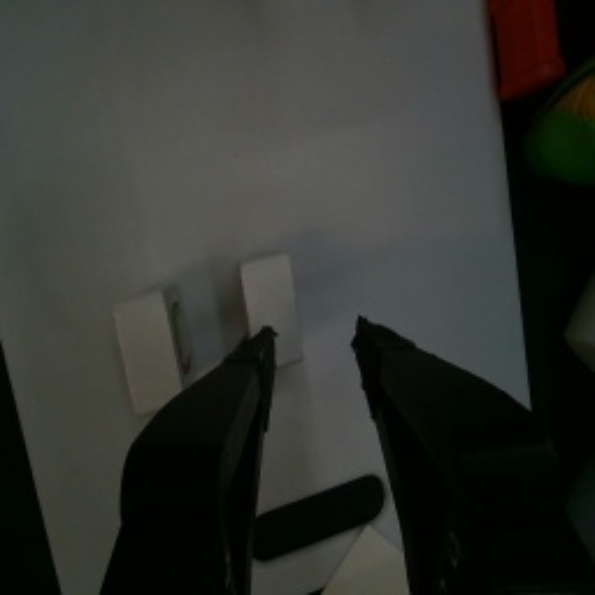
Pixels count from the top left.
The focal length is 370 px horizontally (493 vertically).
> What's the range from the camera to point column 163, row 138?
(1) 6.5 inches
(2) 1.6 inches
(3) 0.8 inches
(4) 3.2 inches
(1)
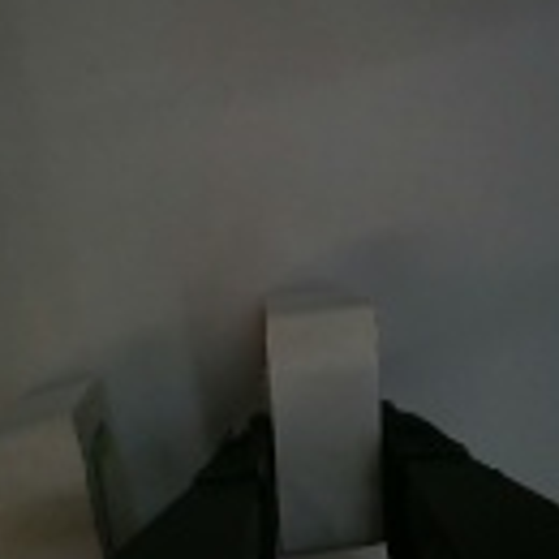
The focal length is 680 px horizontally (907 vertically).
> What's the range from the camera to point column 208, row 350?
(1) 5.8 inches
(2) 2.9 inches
(1)
